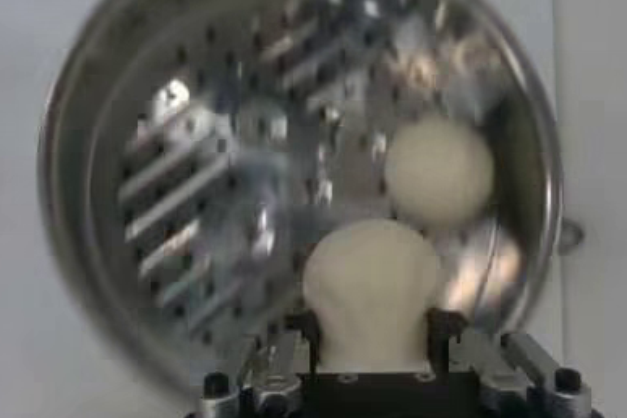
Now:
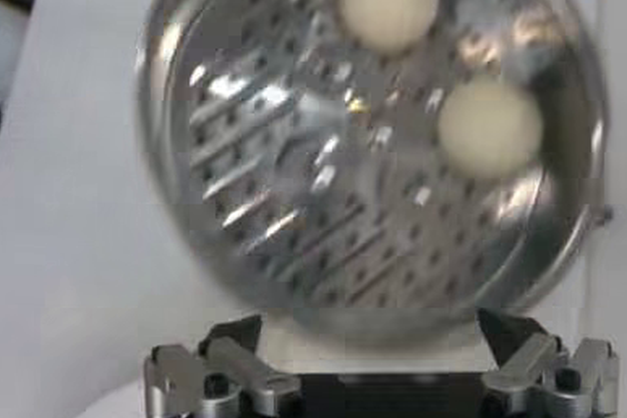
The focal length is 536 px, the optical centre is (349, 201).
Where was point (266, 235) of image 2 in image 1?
[209, 308]
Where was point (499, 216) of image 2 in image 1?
[457, 263]
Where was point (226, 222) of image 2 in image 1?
[163, 299]
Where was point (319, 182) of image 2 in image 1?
[261, 246]
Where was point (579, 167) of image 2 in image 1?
[532, 212]
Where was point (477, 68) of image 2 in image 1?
[424, 105]
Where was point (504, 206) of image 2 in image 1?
[461, 253]
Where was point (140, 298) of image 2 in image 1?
[94, 371]
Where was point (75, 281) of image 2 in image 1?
[23, 359]
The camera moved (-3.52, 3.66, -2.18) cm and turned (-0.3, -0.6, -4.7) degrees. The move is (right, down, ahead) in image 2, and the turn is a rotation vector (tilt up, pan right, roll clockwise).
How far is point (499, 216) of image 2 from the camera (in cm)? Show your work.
Same point in image 1: (457, 263)
Lens distortion: small
With the camera's turn undone = (457, 263) rotated by (0.3, 0.6, 4.7) degrees = (457, 269)
Disparity in y = 269 - 216 = 53 px
Pixels from centre = 269 - 201 = 68 px
Depth = (focal length × move down - pixels from centre × move ahead) / disparity = (536 × 3.66 - 68 × (-2.18)) / 53 = (1961.76 - (-148.24)) / 53 = 2110 / 53 = 39.8 cm
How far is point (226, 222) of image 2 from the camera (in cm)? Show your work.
Same point in image 1: (163, 299)
Lens distortion: small
With the camera's turn undone = (163, 299) rotated by (0.3, 0.6, 4.7) degrees = (162, 280)
Disparity in x = 162 - 226 = -64 px
Pixels from centre = 162 - 349 = -187 px
Depth = (focal length × move right - pixels from centre × move ahead) / disparity = (536 × (-3.52) - (-187) × (-2.18)) / (-64) = (-1886.72 - 407.66) / (-64) = -2294.38 / (-64) = 35.8 cm
